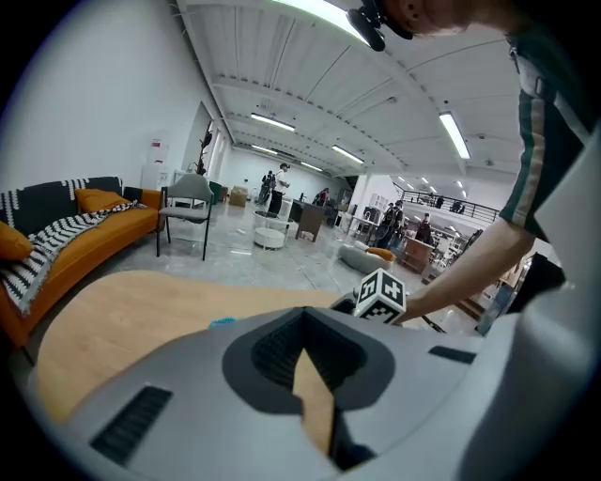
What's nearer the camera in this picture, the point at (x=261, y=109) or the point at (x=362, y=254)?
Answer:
the point at (x=362, y=254)
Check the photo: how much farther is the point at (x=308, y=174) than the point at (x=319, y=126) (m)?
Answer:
2.39 m
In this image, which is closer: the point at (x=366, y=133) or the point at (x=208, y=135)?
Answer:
the point at (x=208, y=135)
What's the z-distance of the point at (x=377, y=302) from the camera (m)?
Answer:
0.20 m
